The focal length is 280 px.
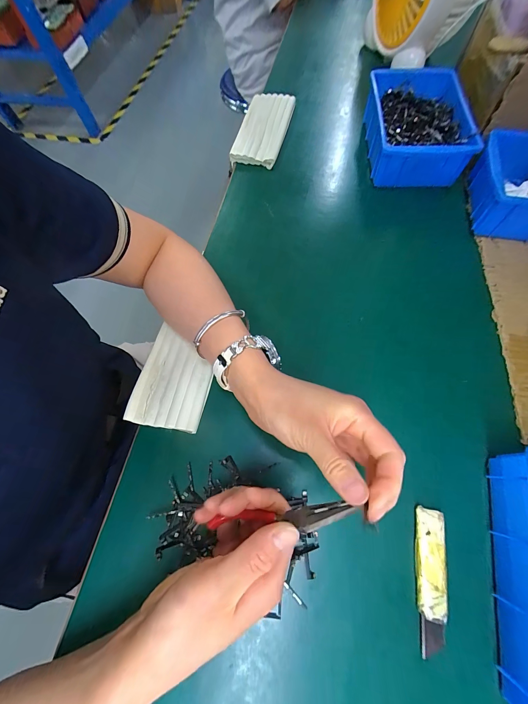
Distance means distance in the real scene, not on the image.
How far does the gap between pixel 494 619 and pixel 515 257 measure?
0.399 meters

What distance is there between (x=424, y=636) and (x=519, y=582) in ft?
0.286

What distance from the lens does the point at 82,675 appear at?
0.580ft

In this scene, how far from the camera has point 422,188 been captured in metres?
0.431

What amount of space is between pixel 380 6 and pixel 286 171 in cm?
35.7

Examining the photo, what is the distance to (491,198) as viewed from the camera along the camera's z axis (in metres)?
0.358

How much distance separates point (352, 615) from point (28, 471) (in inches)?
11.55

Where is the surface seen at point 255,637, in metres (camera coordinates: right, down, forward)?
(-0.007, 0.243, 0.239)

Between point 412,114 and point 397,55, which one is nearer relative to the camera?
point 412,114

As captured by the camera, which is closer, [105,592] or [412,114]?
[105,592]

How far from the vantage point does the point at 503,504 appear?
24.9 centimetres

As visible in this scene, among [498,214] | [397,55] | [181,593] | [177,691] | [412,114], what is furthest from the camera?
[397,55]

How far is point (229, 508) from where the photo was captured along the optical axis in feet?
0.695

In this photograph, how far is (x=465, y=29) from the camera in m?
0.471

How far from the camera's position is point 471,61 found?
0.452 m

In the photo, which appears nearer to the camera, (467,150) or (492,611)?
(492,611)

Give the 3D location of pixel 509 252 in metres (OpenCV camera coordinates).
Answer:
(0.326, -0.133, 0.373)

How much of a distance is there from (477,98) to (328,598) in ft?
2.193

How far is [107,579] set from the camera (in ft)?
0.836

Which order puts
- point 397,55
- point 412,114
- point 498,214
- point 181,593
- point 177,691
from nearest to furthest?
point 181,593
point 177,691
point 498,214
point 412,114
point 397,55

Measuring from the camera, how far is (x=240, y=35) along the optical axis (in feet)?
3.169

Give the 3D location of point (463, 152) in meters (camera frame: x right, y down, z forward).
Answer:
(0.267, -0.266, 0.375)
